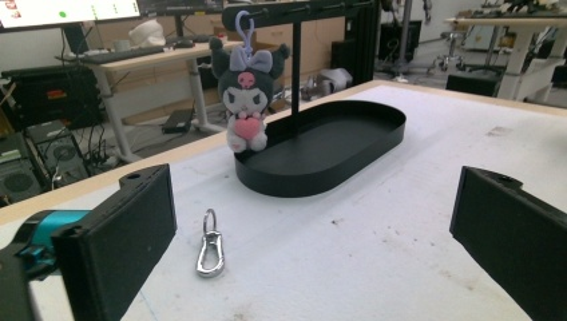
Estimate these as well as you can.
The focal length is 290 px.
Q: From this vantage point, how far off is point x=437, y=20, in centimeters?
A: 395.8
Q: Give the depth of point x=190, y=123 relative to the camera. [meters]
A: 2.310
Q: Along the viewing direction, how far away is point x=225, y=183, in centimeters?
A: 36.1
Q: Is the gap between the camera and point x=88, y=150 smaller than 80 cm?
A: no
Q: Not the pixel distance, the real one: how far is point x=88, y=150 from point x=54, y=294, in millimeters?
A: 2041
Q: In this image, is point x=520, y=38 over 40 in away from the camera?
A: yes
